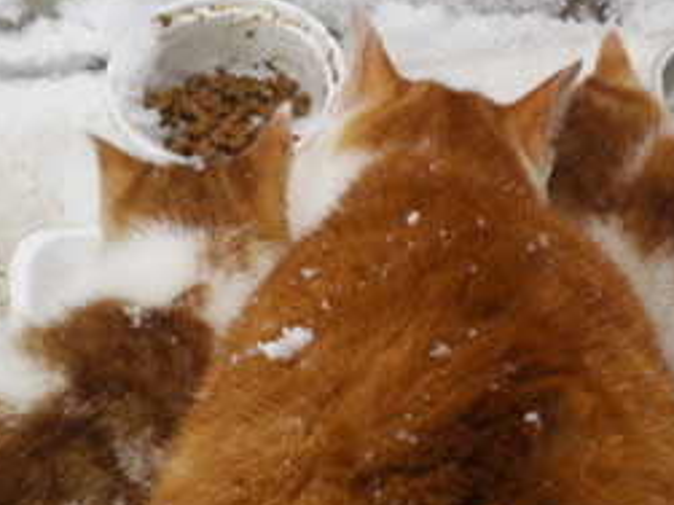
How far is the white plastic bowl at column 210, row 49 from where the picture was taken? Estimated at 31.5 inches.
